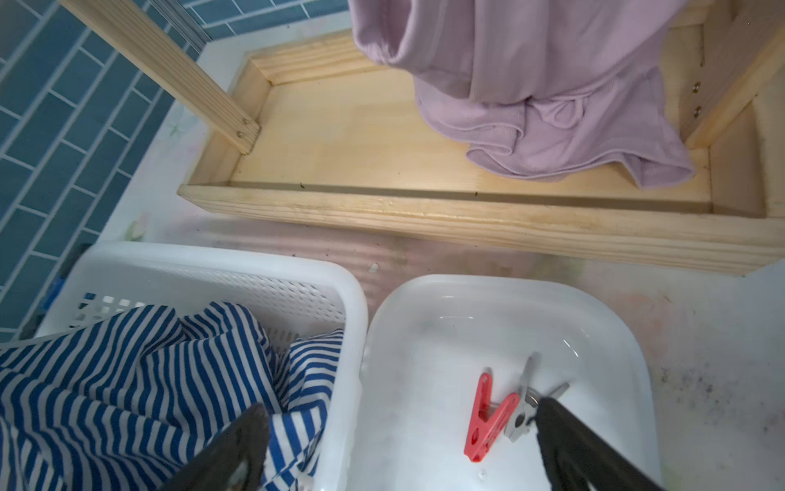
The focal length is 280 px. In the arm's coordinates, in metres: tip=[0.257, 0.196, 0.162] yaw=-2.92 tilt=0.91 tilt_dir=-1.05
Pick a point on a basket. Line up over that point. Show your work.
Basket: at (303, 297)
Spot straight below the gripper: (461, 394)
Offset right in the image ~ -0.111 m
Offset up in the image ~ 0.065 m
Image right, in the arm's axes = (cos(yaw), sin(yaw)) = (cos(-2.92), sin(-2.92)) = (-0.976, -0.220)
Image up, in the arm's axes = (-sin(yaw), cos(yaw)) = (0.220, -0.976)
Move = offset right * image right + offset up * image up = -0.111 * (-0.976, -0.220) + 0.065 * (0.220, -0.976) = (0.123, -0.039) m
Target = tip + move = (0.257, 0.196) + (0.123, -0.039) = (0.380, 0.157) m
Distance to move = sqrt(0.123**2 + (-0.039)**2) = 0.129 m
Lined up before the move (within 0.02 m)? 0.129 >= 0.02, so no
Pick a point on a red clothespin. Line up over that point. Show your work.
Red clothespin: at (486, 425)
Spot straight below the gripper: (461, 394)
Offset right in the image ~ 0.018 m
Offset up in the image ~ -0.018 m
Image right, in the arm's axes = (cos(yaw), sin(yaw)) = (cos(-2.92), sin(-2.92)) = (-0.976, -0.220)
Image up, in the arm's axes = (-sin(yaw), cos(yaw)) = (0.220, -0.976)
Move = offset right * image right + offset up * image up = 0.018 * (-0.976, -0.220) + (-0.018) * (0.220, -0.976) = (-0.022, 0.014) m
Target = tip + move = (0.257, 0.196) + (-0.022, 0.014) = (0.235, 0.210) m
Distance to move = sqrt((-0.022)**2 + 0.014**2) = 0.026 m
Lined up before the move (within 0.02 m)? 0.026 >= 0.02, so no
